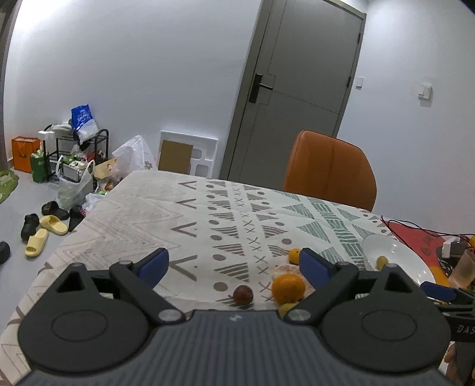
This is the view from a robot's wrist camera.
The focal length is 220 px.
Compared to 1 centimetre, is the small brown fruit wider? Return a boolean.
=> True
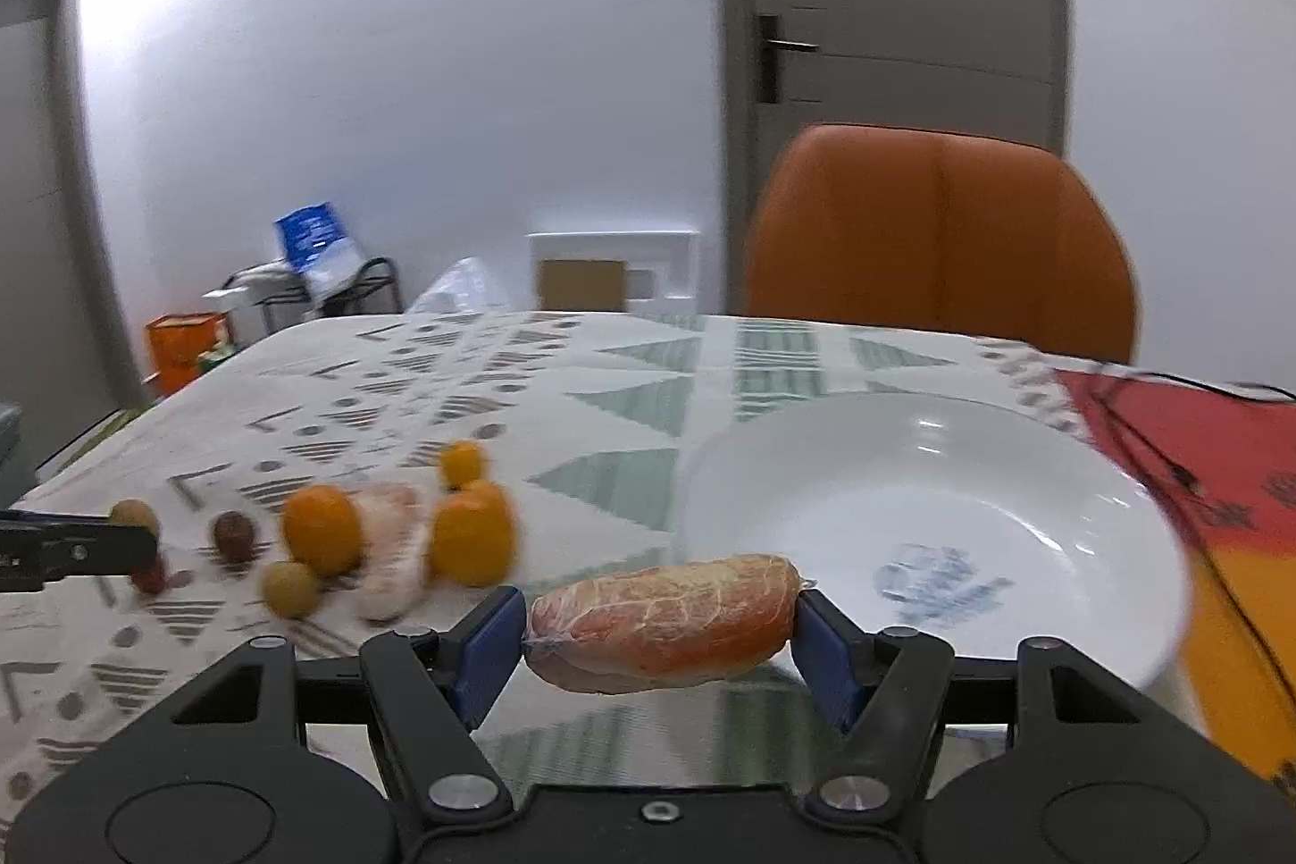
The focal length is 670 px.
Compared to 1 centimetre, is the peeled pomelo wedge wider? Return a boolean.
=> True
